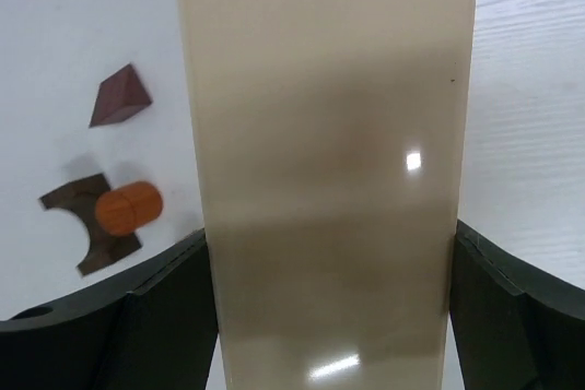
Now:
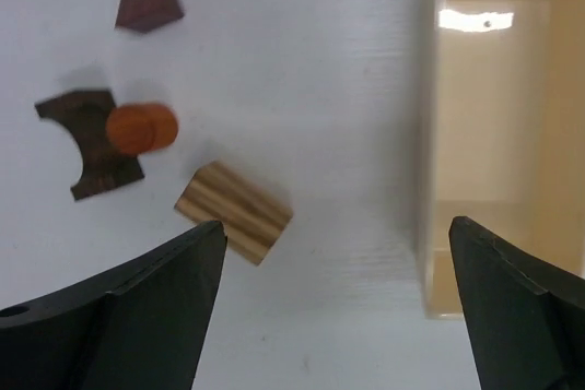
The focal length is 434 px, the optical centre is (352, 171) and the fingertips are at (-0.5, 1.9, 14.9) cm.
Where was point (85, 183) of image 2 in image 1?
[90, 260]
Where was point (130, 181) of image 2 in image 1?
[128, 253]
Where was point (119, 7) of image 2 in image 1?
[96, 103]
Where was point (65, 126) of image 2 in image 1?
[71, 210]
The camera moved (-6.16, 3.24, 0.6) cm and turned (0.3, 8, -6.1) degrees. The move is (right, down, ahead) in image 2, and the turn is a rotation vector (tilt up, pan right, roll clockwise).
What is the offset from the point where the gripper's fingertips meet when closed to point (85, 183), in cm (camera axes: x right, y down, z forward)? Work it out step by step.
In image 1: (90, 260)
Lens distortion: small
Corrected for the turn = (90, 260) rotated by (-0.3, -8, 6.1) degrees = (-11, 237)
Shift in x = -11 - 85 = -96 px
Pixels from centre = -11 - 352 = -363 px
Depth = (focal length * move right - pixels from centre * move ahead) / shift = (434 * (-6.16) - (-363) * 0.6) / (-96) = (-2673.44 - (-217.8)) / (-96) = -2455.64 / (-96) = 25.6 cm
Right of the camera ≈ -16.0 cm
Down from the camera ≈ 0.7 cm
From the fingertips = (right, down, depth) - fingertips = (-16.0, 0.7, 25.6) - (-0.5, 1.9, 14.9) = (-15.5, -1.2, 10.7) cm
Would closing now pinch that exact spot? no
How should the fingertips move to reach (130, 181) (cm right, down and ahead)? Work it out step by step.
In image 1: (128, 253)
Lens distortion: small
Corrected for the turn = (128, 253) rotated by (-0.3, -8, 6.1) degrees = (36, 233)
Shift in x = 36 - 130 = -94 px
Pixels from centre = 36 - 352 = -316 px
Depth = (focal length * move right - pixels from centre * move ahead) / shift = (434 * (-6.16) - (-316) * 0.6) / (-94) = (-2673.44 - (-189.6)) / (-94) = -2483.84 / (-94) = 26.4 cm
Right of the camera = (x - centre x) * depth / focal length = (130 - 352) * 26.4 / 434 = -13.5 cm
Down from the camera = (y - centre y) * depth / focal length = (181 - 171) * 26.4 / 434 = 0.6 cm
From the fingertips = (right, down, depth) - fingertips = (-13.5, 0.6, 26.4) - (-0.5, 1.9, 14.9) = (-13.0, -1.3, 11.5) cm
Would closing now pinch that exact spot? no
